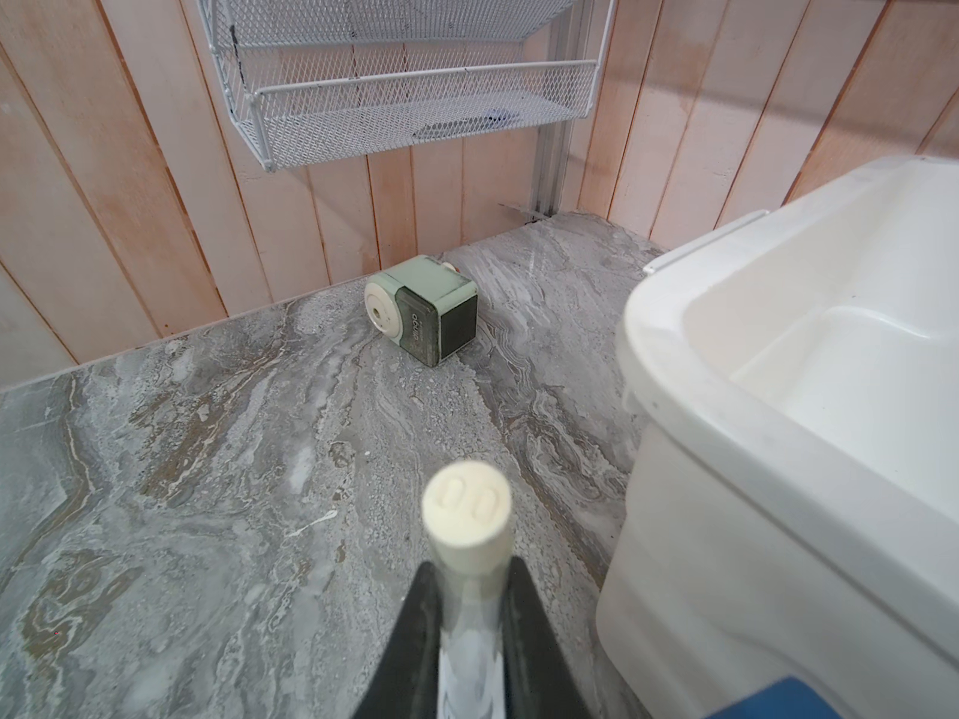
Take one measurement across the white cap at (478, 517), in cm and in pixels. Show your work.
Physical size ≈ 1.4 cm
Edge pixels: (423, 519), (511, 517)
Apparent size = √((511 - 423)² + (519 - 517)²) = 88 px
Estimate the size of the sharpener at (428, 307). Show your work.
Physical size ≈ 9.1 cm
Edge pixels: (380, 272), (471, 340)
Apparent size = √((471 - 380)² + (340 - 272)²) = 114 px
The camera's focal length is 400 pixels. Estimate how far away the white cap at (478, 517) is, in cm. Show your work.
Depth = focal length × physical size / apparent size = 400 × 1.4 / 88 = 6.4 cm
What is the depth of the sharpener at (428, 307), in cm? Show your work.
Depth = focal length × physical size / apparent size = 400 × 9.1 / 114 = 31.9 cm
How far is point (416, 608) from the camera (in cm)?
7.6
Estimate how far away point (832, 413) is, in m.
0.241
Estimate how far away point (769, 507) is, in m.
0.066
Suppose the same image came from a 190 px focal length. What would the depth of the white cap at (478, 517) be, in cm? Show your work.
Depth = focal length × physical size / apparent size = 190 × 1.4 / 88 = 3.0 cm
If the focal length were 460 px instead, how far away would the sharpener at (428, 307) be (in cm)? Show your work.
Depth = focal length × physical size / apparent size = 460 × 9.1 / 114 = 36.7 cm
